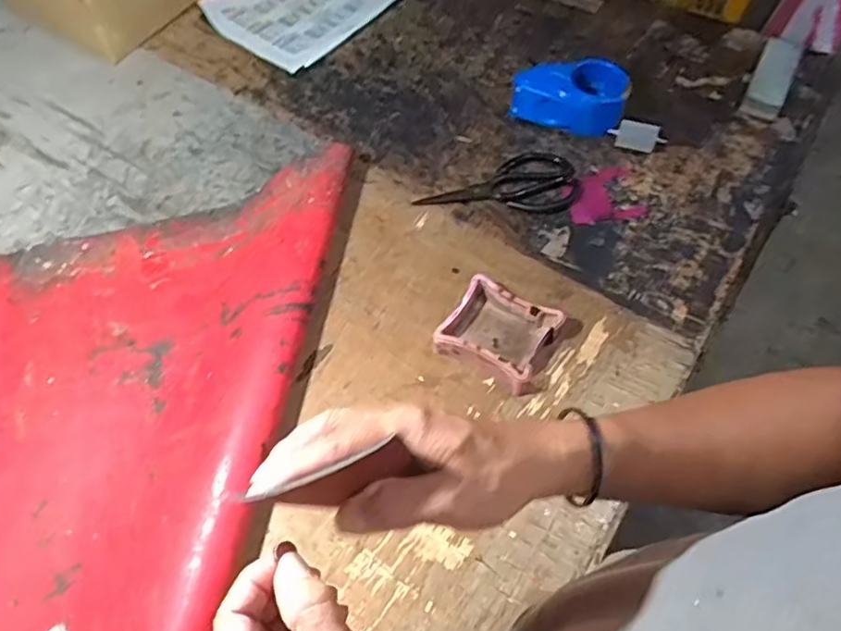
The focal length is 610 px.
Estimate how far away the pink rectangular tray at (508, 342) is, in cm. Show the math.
Edges: (438, 325), (544, 384)
Real size ~ 14.1 cm
Size in pixels = sqrt((544 - 438)**2 + (384 - 325)**2) = 121 px
Distance from the camera = focal length * real size / size in pixels = 610 * 14.1 / 121 = 71.1 cm
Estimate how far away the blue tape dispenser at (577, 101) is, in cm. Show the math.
Edges: (512, 93), (630, 93)
Real size ~ 17.0 cm
Size in pixels = 630 - 512 = 118 px
Distance from the camera = focal length * real size / size in pixels = 610 * 17.0 / 118 = 87.9 cm
